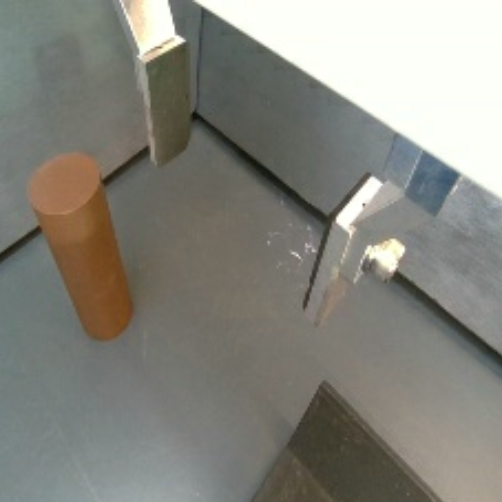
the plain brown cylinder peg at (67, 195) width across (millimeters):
38
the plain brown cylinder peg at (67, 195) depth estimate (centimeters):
19.2
